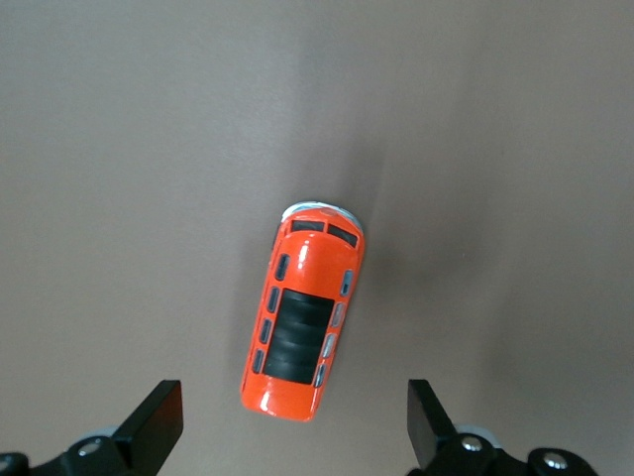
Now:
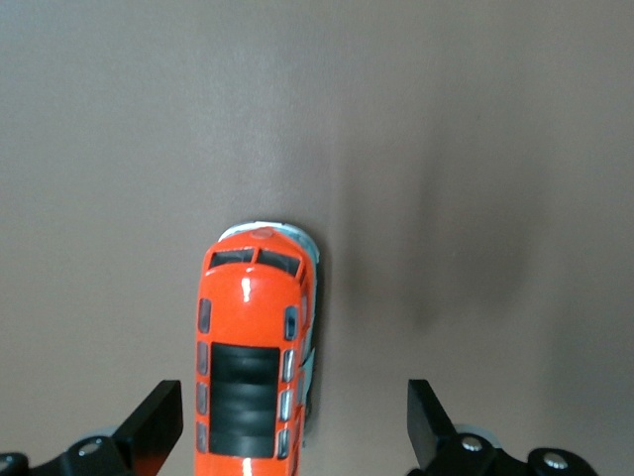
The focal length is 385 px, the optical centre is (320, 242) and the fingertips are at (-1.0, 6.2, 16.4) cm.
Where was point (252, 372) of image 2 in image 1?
[309, 315]
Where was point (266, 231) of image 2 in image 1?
[331, 211]
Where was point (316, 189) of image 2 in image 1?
[367, 185]
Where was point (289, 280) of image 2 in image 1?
[351, 249]
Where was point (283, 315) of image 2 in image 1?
[342, 276]
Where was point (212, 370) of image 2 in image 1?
[279, 309]
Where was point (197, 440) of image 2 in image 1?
[253, 363]
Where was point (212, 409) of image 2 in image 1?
[272, 339]
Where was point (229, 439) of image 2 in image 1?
[280, 365]
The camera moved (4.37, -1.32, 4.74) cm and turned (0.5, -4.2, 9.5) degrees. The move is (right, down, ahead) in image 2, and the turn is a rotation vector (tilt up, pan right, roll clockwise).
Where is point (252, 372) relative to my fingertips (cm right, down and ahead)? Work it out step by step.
In image 1: (309, 315)
Lens distortion: small
With the camera's turn undone = (309, 315) rotated by (-0.5, 4.2, -9.5) degrees = (350, 317)
Shift in x = 350 − 252 = 98 px
Pixels from centre = 350 − 320 = 30 px
Depth = (focal length × move right − pixels from centre × move ahead) / shift = (385 × 4.37 − 30 × 4.74) / 98 = (1682.45 − 142.2) / 98 = 1540.25 / 98 = 15.7 cm
Right of the camera = (x − centre x) × depth / focal length = (252 − 320) × 15.7 / 385 = -2.8 cm
Down from the camera = (y − centre y) × depth / focal length = (372 − 242) × 15.7 / 385 = 5.3 cm
Offset = (right, down, depth) − fingertips = (-2.8, 5.3, 15.7) − (-1.0, 6.2, 16.4) = (-1.8, -0.9, -0.7) cm
Is that point where the fingertips would close? maybe
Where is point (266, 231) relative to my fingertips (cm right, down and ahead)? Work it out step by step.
In image 1: (331, 211)
Lens distortion: small
With the camera's turn undone = (331, 211) rotated by (-0.5, 4.2, -9.5) degrees = (354, 211)
Shift in x = 354 − 266 = 88 px
Pixels from centre = 354 − 320 = 34 px
Depth = (focal length × move right − pixels from centre × move ahead) / shift = (385 × 4.37 − 34 × 4.74) / 88 = (1682.45 − 161.16) / 88 = 1521.29 / 88 = 17.3 cm
Right of the camera = (x − centre x) × depth / focal length = (266 − 320) × 17.3 / 385 = -2.4 cm
Down from the camera = (y − centre y) × depth / focal length = (231 − 242) × 17.3 / 385 = -0.5 cm
Offset = (right, down, depth) − fingertips = (-2.4, -0.5, 17.3) − (-1.0, 6.2, 16.4) = (-1.4, -6.7, 0.9) cm
Is that point where the fingertips would close? no
